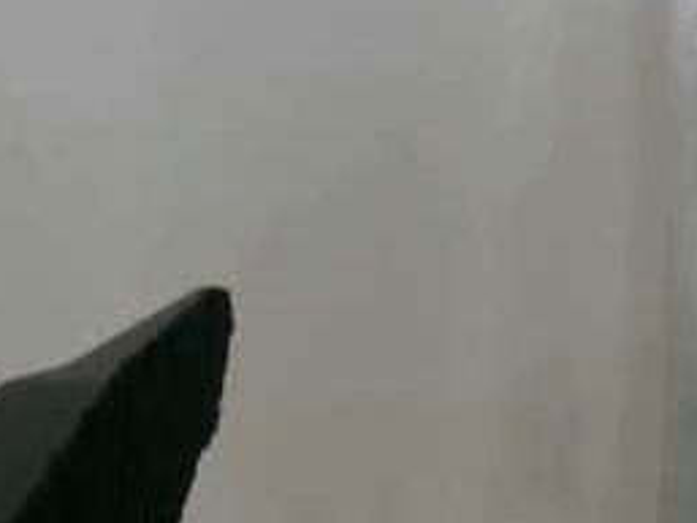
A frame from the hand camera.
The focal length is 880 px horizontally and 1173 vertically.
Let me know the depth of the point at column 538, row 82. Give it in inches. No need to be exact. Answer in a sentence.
The range from the camera to the point at column 538, row 82 is 13 inches.
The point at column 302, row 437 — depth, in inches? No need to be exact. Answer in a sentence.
The estimated depth of the point at column 302, row 437 from the camera is 14 inches.
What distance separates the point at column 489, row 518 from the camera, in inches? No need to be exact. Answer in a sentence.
The camera is separated from the point at column 489, row 518 by 14 inches.
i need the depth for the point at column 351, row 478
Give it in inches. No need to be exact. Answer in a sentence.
The depth at the point at column 351, row 478 is 14 inches.
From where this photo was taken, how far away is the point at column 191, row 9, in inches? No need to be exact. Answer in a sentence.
Measured from the camera, the point at column 191, row 9 is 13 inches away.
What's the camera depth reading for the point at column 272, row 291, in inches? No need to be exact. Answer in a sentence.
Seen from the camera, the point at column 272, row 291 lies at a depth of 13 inches.
